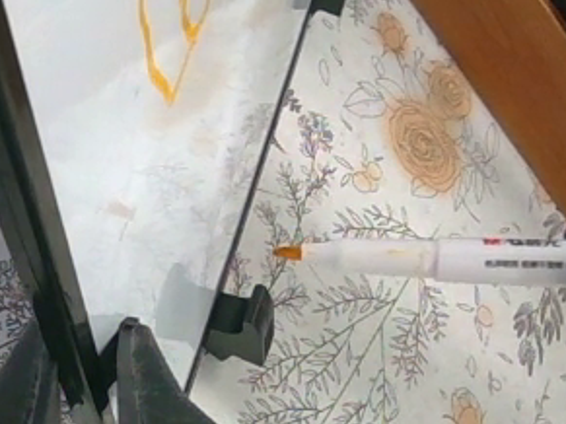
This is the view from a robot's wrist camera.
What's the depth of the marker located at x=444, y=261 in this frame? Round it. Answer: 8 inches
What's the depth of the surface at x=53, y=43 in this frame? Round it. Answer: 3 inches
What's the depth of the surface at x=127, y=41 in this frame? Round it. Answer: 4 inches
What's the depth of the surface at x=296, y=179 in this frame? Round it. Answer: 13 inches
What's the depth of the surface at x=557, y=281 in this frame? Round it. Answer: 8 inches
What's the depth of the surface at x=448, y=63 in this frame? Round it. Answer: 17 inches
